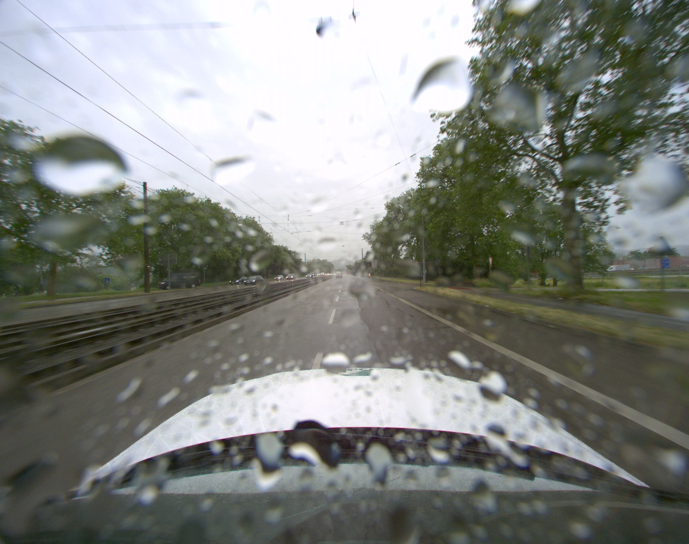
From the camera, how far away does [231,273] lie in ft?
186

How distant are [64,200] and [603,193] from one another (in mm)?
36895

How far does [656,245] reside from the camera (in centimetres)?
1407

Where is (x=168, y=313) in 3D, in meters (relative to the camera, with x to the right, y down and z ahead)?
(-7.21, 1.70, 10.28)

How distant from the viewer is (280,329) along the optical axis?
6967mm

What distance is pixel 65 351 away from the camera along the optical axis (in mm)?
5738

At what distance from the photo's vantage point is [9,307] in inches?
615

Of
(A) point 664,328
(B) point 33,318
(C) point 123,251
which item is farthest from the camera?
(C) point 123,251

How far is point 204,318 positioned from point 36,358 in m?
3.99

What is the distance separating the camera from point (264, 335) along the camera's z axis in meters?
6.28

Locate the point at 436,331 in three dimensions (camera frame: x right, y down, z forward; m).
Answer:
(2.21, 1.52, 6.50)

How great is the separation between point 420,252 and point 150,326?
37785 millimetres

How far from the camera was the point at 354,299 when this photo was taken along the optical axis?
14.3m

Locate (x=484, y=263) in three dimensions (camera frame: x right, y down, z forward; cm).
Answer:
(1615, -82, 3069)

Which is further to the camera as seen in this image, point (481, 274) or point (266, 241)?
point (266, 241)

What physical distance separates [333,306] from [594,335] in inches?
326

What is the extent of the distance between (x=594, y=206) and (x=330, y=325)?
621 inches

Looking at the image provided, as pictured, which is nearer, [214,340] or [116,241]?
[214,340]

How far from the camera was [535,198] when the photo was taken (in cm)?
1490

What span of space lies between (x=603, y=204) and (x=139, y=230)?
131ft

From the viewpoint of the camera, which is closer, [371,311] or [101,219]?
[371,311]

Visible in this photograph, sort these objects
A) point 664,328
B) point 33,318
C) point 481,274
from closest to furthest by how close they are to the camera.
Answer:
1. point 664,328
2. point 33,318
3. point 481,274

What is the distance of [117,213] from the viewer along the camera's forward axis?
2478cm
